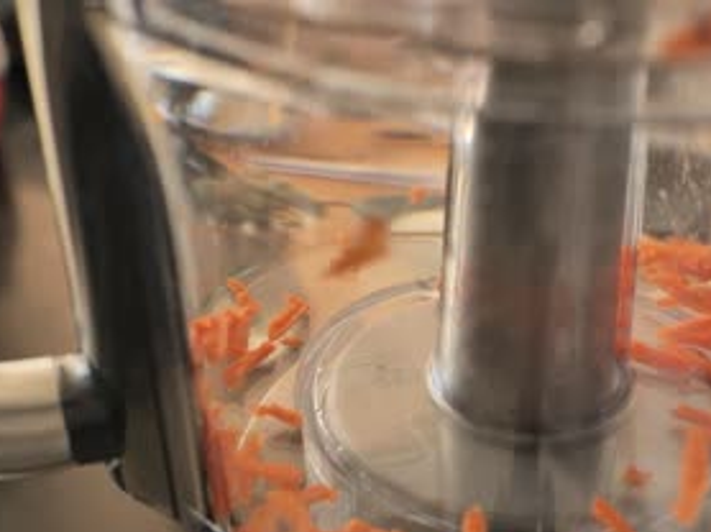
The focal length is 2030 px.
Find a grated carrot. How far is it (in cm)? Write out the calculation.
Pixel: (694, 477)
Edge pixels: (686, 523), (702, 430)
Span in the image = sqrt((702 - 686)**2 + (523 - 430)**2) = 94 px
True span ~ 2.2 cm
Depth = focal length * true span / span in the image = 2030 * 2.2 / 94 = 47.5 cm
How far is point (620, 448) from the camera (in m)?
0.484
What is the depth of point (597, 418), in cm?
48.6
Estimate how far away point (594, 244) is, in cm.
45.9
